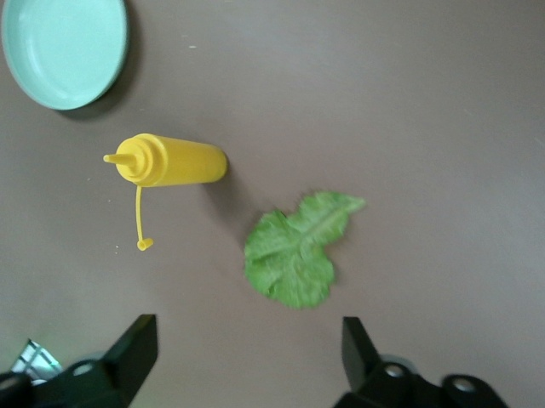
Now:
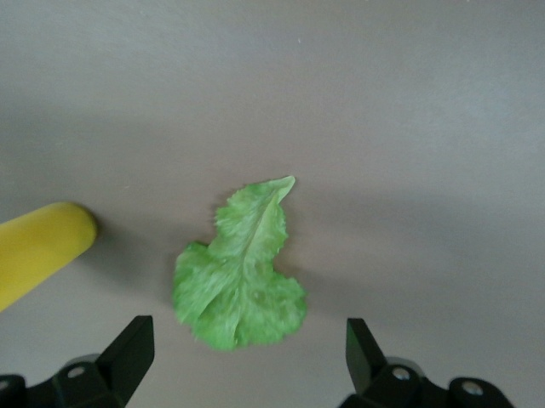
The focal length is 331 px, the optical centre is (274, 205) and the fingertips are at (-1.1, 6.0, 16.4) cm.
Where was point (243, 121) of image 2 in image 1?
[350, 150]
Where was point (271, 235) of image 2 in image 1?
[331, 229]
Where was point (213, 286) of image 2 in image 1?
[276, 243]
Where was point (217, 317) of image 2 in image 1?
[267, 266]
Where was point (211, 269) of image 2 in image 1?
[281, 232]
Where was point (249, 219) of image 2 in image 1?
[322, 213]
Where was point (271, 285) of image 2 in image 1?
[314, 260]
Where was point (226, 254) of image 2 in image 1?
[295, 227]
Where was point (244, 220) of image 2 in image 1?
[318, 212]
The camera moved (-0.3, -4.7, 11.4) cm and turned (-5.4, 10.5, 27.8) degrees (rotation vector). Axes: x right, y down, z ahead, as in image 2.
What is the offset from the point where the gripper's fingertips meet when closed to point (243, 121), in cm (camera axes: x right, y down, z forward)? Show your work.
Same point in image 1: (350, 150)
Lens distortion: small
Without the rotation = (350, 150) rotated by (5.4, -10.5, -27.8) degrees = (250, 105)
Parallax in y = 105 - 121 = -16 px
Pixels from centre = 105 - 205 = -100 px
Depth = (focal length · move down - pixels from centre · move ahead) / parallax = (331 · (-4.7) - (-100) · 11.4) / (-16) = (-1555.7 - (-1140)) / (-16) = -415.7 / (-16) = 26.0 cm
Right of the camera = (x - centre x) · depth / focal length = (243 - 274) · 26.0 / 331 = -2.4 cm
Down from the camera = (y - centre y) · depth / focal length = (121 - 205) · 26.0 / 331 = -6.6 cm
From the fingertips = (right, down, depth) - fingertips = (-2.4, -6.6, 26.0) - (-1.1, 6.0, 16.4) = (-1.3, -12.6, 9.6) cm
Between the fingers? no
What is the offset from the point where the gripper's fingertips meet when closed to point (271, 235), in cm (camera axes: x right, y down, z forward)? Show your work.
Same point in image 1: (331, 229)
Lens distortion: small
Without the rotation = (331, 229) rotated by (5.4, -10.5, -27.8) degrees = (269, 184)
Parallax in y = 184 - 235 = -51 px
Pixels from centre = 184 - 205 = -21 px
Depth = (focal length · move down - pixels from centre · move ahead) / parallax = (331 · (-4.7) - (-21) · 11.4) / (-51) = (-1555.7 - (-239.4)) / (-51) = -1316.3 / (-51) = 25.8 cm
Right of the camera = (x - centre x) · depth / focal length = (271 - 274) · 25.8 / 331 = -0.2 cm
Down from the camera = (y - centre y) · depth / focal length = (235 - 205) · 25.8 / 331 = 2.3 cm
From the fingertips = (right, down, depth) - fingertips = (-0.2, 2.3, 25.8) - (-1.1, 6.0, 16.4) = (0.9, -3.7, 9.4) cm
Between the fingers? no
